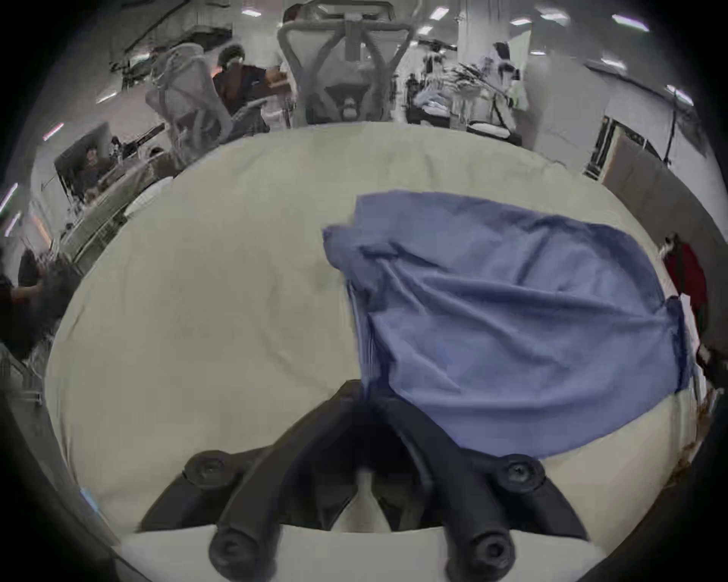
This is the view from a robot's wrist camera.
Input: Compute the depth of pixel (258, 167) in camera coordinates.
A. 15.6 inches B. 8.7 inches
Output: A
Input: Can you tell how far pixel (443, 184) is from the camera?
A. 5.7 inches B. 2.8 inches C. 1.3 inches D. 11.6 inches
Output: D
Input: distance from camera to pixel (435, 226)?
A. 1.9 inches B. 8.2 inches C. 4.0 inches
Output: B
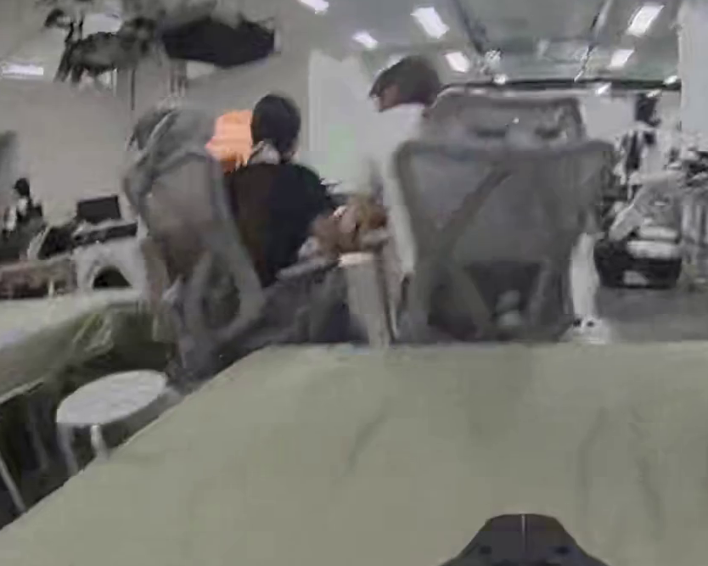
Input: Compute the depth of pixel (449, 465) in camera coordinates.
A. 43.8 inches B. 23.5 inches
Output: B
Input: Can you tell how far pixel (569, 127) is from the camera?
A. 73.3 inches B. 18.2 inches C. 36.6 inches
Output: C
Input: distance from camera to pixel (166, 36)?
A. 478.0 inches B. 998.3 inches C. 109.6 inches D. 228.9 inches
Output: D
